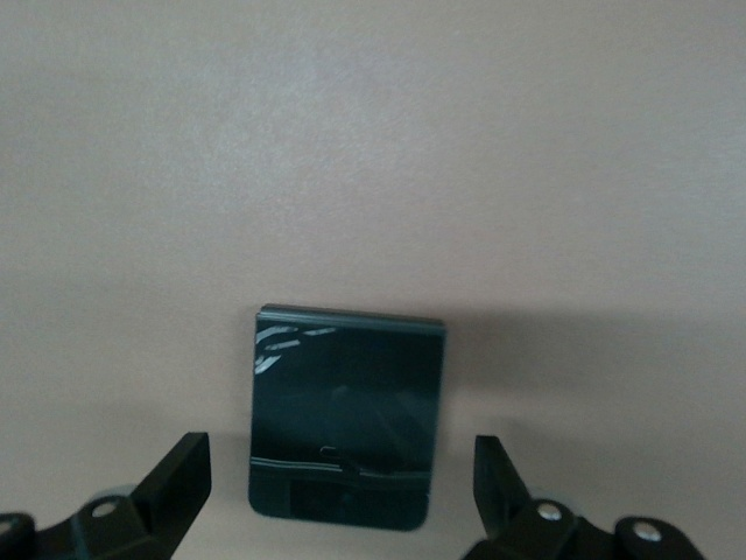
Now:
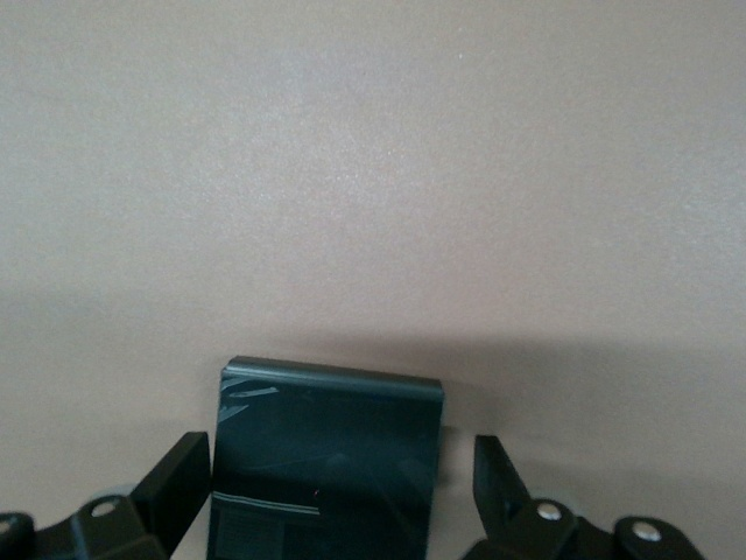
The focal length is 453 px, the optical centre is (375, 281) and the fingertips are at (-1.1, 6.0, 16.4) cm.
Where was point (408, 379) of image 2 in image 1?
[416, 320]
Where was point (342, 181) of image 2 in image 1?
[353, 148]
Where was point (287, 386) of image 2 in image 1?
[313, 327]
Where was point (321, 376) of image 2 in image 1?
[341, 318]
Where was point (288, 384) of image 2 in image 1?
[314, 325]
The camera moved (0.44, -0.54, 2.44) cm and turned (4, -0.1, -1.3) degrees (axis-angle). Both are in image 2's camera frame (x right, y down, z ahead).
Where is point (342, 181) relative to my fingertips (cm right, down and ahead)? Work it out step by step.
Match in image 1: (353, 148)
Lens distortion: small
With the camera's turn undone = (353, 148) rotated by (-4, 0.1, 1.3) degrees = (357, 181)
Parallax in x = 357 − 342 = 15 px
Pixels from centre = 357 − 375 = -18 px
Depth = (focal length × move right − pixels from centre × move ahead) ÷ parallax = (453 × 0.44 − (-18) × 2.44) ÷ 15 = (199.32 − (-43.92)) ÷ 15 = 243.24 ÷ 15 = 16.2 cm
Right of the camera = (x − centre x) × depth ÷ focal length = (342 − 375) × 16.2 ÷ 453 = -1.2 cm
Down from the camera = (y − centre y) × depth ÷ focal length = (181 − 281) × 16.2 ÷ 453 = -3.6 cm
From the fingertips = (right, down, depth) − fingertips = (-1.2, -3.6, 16.2) − (-1.1, 6.0, 16.4) = (-0.1, -9.6, -0.2) cm
Between the fingers? no
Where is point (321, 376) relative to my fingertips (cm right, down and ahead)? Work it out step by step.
Match in image 1: (341, 318)
Lens distortion: small
With the camera's turn undone = (341, 318) rotated by (-4, 0.1, 1.3) degrees = (340, 349)
Parallax in y = 349 − 376 = -27 px
Pixels from centre = 349 − 281 = 68 px
Depth = (focal length × move down − pixels from centre × move ahead) ÷ parallax = (453 × (-0.54) − 68 × 2.44) ÷ (-27) = (-244.62 − 165.92) ÷ (-27) = -410.54 ÷ (-27) = 15.2 cm
Right of the camera = (x − centre x) × depth ÷ focal length = (321 − 375) × 15.2 ÷ 453 = -1.8 cm
Down from the camera = (y − centre y) × depth ÷ focal length = (376 − 281) × 15.2 ÷ 453 = 3.2 cm
From the fingertips = (right, down, depth) − fingertips = (-1.8, 3.2, 15.2) − (-1.1, 6.0, 16.4) = (-0.7, -2.8, -1.2) cm
Between the fingers? no
